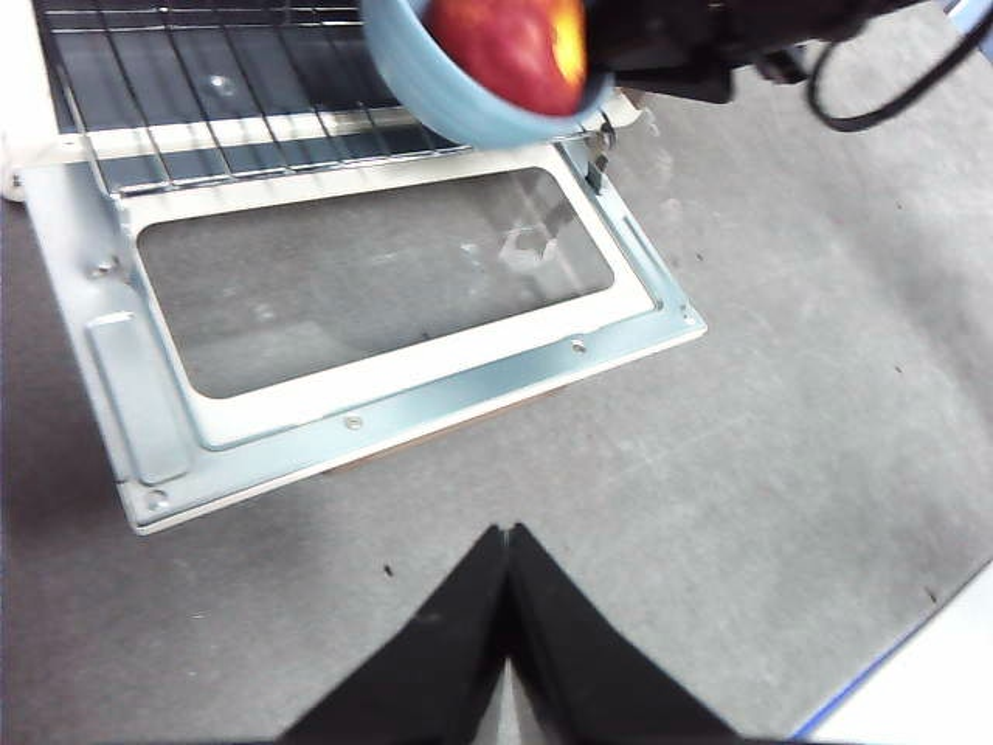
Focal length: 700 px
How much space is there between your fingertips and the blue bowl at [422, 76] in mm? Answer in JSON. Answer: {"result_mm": 236}
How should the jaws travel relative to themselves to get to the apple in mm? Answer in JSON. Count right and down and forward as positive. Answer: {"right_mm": 5, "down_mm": -96, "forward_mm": 227}
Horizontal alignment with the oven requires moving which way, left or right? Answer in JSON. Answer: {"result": "left"}
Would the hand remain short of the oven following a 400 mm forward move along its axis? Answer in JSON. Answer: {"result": false}
